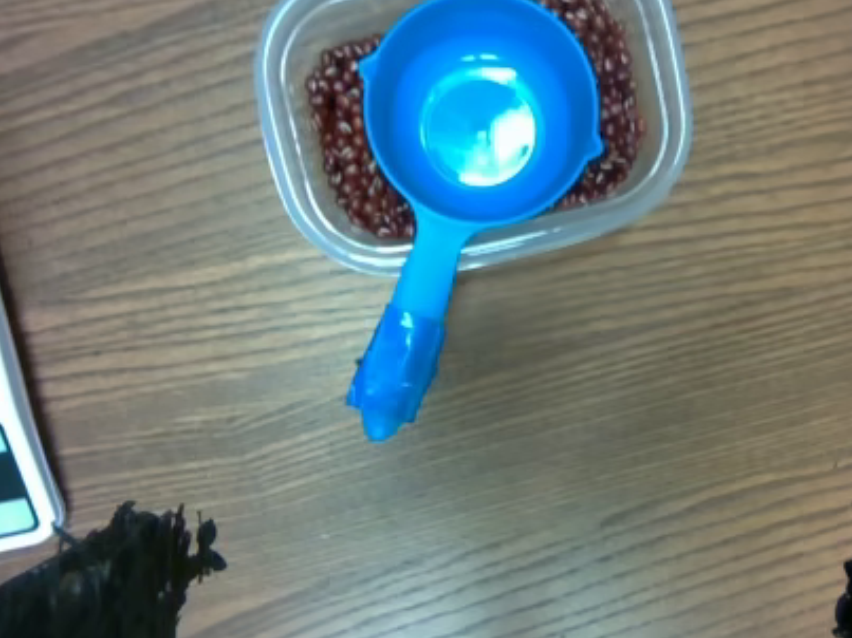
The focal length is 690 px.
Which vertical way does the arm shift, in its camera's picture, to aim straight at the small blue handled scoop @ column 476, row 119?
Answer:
Up
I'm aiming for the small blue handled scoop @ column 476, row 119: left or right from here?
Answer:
Left
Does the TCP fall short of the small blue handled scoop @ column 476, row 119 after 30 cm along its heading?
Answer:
No
